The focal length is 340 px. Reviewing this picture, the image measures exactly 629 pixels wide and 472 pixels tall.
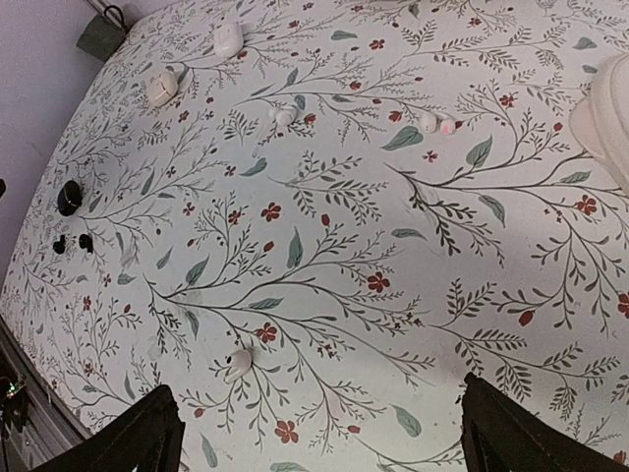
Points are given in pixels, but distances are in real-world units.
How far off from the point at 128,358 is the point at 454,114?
364mm

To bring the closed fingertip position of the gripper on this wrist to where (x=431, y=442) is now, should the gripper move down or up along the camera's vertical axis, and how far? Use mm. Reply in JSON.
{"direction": "down", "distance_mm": 76}

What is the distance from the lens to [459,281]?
0.202 m

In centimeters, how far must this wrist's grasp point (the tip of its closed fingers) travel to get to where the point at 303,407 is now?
13.2

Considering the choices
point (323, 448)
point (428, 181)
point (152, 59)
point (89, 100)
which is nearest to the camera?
point (323, 448)

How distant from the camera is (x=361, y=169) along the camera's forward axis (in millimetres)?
254

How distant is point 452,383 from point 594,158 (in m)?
0.195

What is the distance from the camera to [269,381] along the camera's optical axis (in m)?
0.222

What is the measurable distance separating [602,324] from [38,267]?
660 millimetres

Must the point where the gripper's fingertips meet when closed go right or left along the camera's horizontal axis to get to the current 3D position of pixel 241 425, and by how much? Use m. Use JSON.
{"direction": "left", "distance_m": 0.057}

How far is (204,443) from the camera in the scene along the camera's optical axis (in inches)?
8.65

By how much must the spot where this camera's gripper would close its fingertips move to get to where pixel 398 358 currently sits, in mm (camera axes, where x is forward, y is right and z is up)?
(105, 51, -26)

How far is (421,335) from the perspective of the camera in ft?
0.653

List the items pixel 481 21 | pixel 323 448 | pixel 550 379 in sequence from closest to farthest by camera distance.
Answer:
pixel 550 379 → pixel 323 448 → pixel 481 21

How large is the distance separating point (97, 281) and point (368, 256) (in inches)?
11.91

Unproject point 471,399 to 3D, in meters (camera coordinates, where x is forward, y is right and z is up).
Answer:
(0.088, 0.048, -0.052)

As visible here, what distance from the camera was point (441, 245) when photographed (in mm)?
214

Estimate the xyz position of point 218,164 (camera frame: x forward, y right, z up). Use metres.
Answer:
(0.312, -0.094, 0.067)

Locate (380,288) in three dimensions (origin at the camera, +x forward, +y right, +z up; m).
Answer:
(0.219, 0.043, -0.036)

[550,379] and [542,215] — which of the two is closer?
[550,379]

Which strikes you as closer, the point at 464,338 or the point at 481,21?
the point at 464,338

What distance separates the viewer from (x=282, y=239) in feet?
0.846

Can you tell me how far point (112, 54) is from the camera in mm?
574

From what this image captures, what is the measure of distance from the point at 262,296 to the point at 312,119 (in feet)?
0.523

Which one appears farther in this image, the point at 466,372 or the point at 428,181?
the point at 428,181

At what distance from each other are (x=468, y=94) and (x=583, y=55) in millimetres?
139

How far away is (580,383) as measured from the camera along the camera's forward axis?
0.150m
